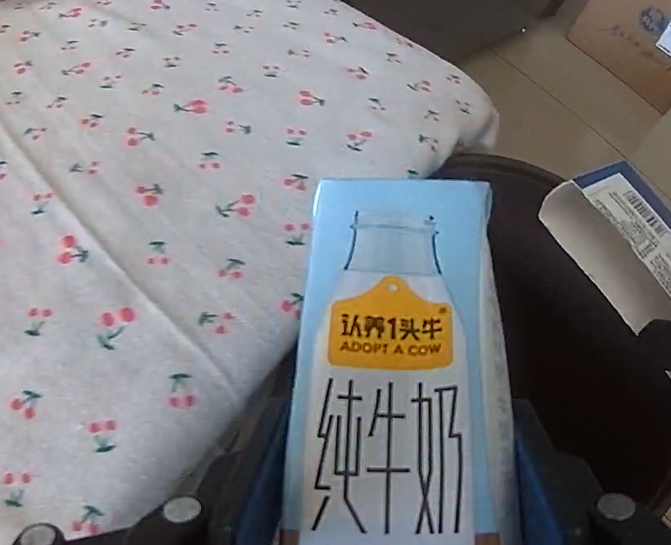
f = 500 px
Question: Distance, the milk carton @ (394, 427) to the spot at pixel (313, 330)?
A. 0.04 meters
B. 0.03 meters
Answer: B

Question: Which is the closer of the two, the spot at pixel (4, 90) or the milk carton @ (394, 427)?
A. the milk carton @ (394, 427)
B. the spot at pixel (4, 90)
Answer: A

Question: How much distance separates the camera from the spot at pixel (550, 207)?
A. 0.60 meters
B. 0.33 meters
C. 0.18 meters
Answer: C

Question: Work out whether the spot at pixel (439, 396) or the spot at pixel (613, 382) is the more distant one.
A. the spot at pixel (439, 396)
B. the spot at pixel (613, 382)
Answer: B

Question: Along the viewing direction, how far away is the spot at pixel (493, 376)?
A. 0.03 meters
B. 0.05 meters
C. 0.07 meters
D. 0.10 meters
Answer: D

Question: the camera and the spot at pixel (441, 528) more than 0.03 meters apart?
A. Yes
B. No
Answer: A

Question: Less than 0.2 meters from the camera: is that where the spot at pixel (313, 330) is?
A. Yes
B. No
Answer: A

